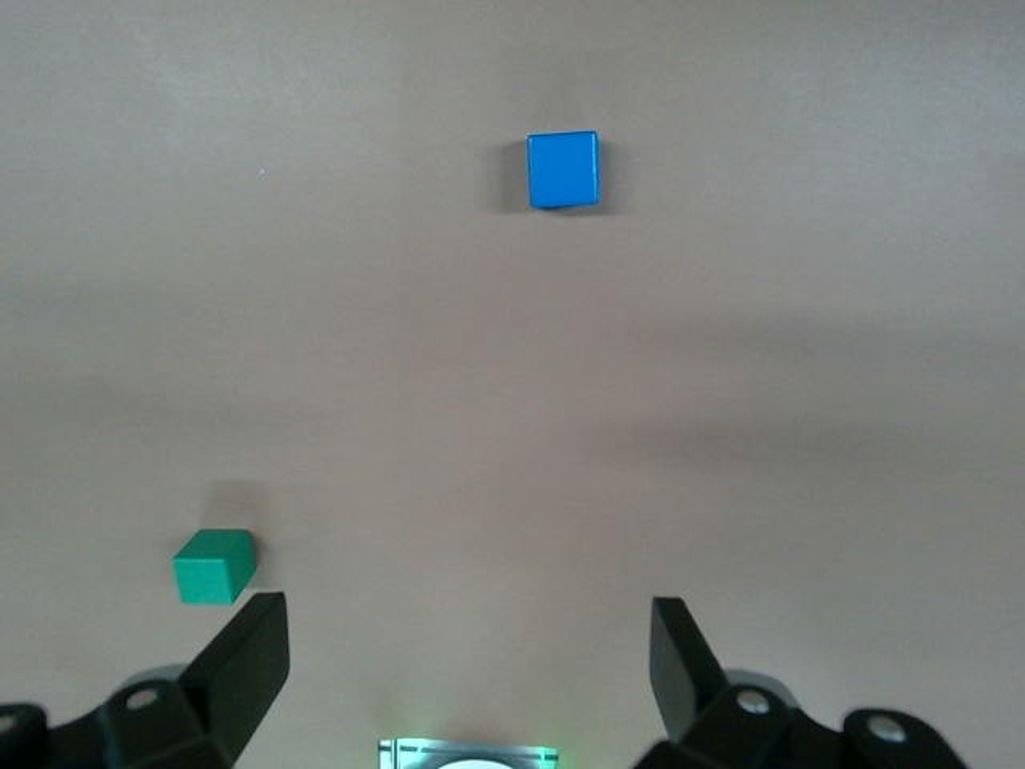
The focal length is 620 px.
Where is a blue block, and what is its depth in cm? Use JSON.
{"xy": [561, 159], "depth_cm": 43.6}
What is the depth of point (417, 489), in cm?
57.4
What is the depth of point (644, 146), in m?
0.478
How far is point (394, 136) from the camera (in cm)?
47.8
